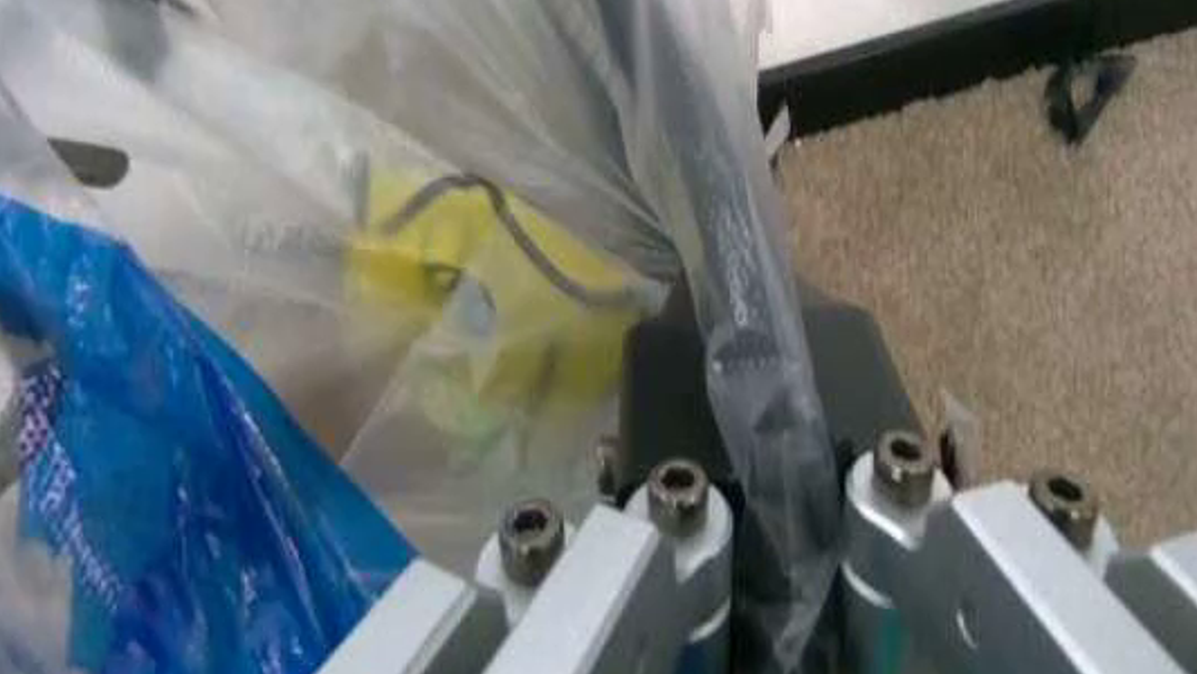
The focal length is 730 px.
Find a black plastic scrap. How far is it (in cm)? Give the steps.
Position in the image: (1110, 70)
Endpoints: (1053, 126), (1107, 54)
Apparent span = sqrt((1107 - 1053)^2 + (126 - 54)^2) = 90 px
Real span: about 6.2 cm
Depth = focal length * real span / apparent span = 730 * 6.2 / 90 = 50.3 cm
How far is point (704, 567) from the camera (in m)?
0.086
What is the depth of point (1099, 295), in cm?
43.8
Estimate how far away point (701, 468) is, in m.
0.091
